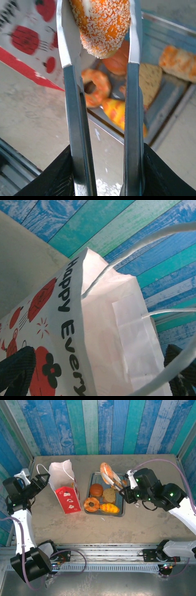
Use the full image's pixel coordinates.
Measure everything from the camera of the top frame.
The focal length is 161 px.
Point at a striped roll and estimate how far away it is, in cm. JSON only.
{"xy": [185, 63], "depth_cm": 35.1}
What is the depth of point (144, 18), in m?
0.47
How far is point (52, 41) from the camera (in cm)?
34.0
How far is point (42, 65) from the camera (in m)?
0.34
